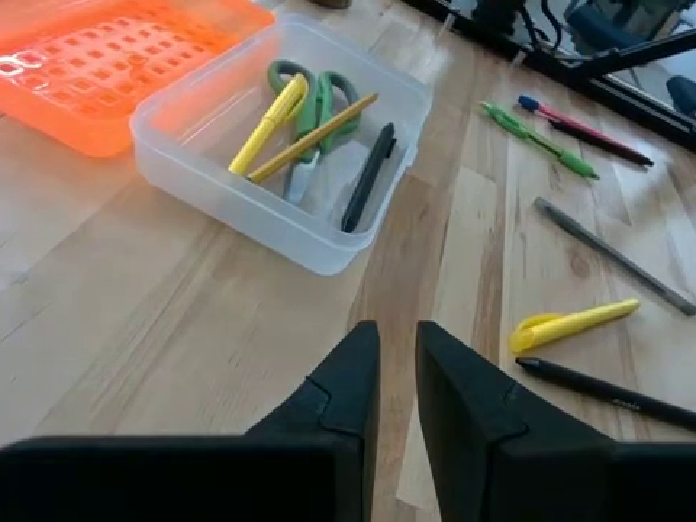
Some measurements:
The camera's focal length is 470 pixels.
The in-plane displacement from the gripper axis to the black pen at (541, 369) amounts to 9.1 cm to the right and 8.9 cm down.
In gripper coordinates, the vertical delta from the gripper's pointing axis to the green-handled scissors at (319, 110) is 4.4 cm up.
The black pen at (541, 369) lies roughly 18.2 cm from the fingertips.
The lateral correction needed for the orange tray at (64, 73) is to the left.
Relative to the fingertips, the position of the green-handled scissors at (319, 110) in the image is higher.
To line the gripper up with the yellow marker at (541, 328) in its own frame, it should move 9.7 cm to the right and 7.5 cm down.
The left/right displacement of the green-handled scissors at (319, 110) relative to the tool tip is 4.0 cm to the left.
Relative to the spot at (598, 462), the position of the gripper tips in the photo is higher.
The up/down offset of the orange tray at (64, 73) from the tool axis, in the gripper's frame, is 6.8 cm up.
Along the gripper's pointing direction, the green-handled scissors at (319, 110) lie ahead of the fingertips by 26.0 cm.
